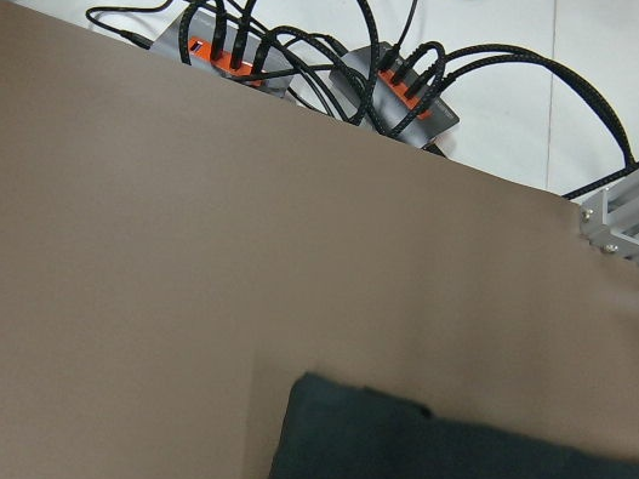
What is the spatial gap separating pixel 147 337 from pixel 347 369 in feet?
0.330

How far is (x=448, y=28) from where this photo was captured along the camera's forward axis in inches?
20.47

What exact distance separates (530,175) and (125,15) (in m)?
0.353

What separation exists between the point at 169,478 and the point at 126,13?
1.113 ft

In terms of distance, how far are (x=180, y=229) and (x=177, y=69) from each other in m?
0.104

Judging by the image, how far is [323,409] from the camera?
0.281 meters

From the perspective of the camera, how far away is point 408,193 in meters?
0.346

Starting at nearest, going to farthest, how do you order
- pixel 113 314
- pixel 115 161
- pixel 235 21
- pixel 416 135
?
pixel 113 314, pixel 115 161, pixel 235 21, pixel 416 135

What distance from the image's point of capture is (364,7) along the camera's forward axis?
33.3 cm

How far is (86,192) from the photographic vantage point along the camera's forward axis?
0.973ft

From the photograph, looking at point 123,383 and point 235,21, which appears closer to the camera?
point 123,383

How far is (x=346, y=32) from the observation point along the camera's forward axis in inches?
18.97

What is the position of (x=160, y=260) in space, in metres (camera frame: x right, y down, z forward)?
(-0.081, 0.010, 0.292)

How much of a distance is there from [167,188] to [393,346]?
0.149 metres

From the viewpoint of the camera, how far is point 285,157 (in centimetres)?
33.5

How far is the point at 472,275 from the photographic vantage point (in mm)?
335

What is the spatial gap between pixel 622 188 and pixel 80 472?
33.0cm

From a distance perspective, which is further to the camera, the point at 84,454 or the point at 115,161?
the point at 115,161

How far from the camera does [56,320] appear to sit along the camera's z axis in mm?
269

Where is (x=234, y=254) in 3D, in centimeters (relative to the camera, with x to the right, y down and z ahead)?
(-4.5, 0.8, 30.3)

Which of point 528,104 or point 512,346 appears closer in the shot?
point 512,346

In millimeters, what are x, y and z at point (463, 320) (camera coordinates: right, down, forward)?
(83, 47, 322)

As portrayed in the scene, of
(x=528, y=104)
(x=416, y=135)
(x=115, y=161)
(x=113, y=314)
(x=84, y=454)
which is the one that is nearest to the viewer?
(x=84, y=454)
